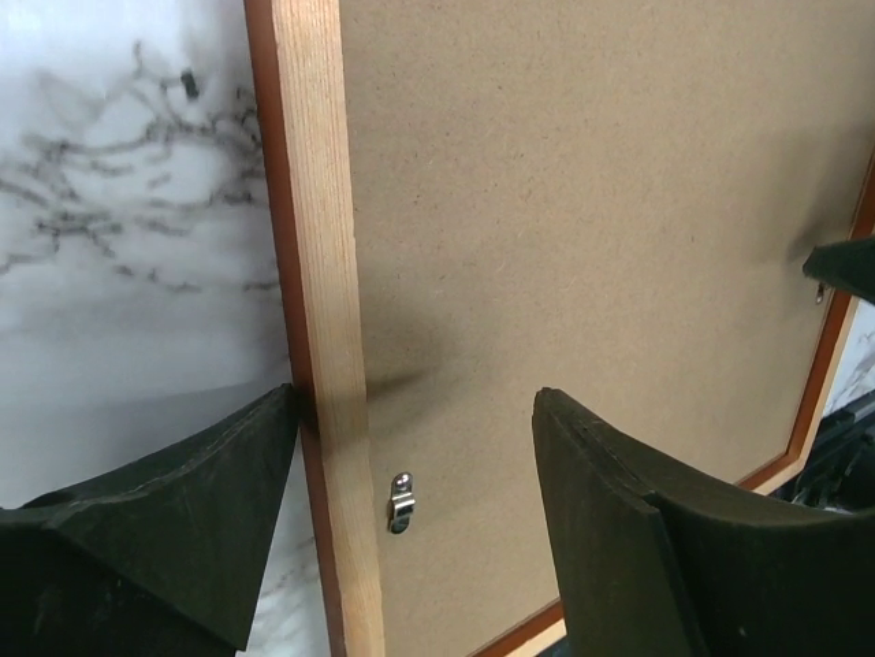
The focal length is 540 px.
[request] The board near (588, 205) is how far from the camera?
[reply] about 18.4 cm
[request] is it lined up with the board near (588, 205) within 3.2 cm or not
(yes/no)
[reply] no
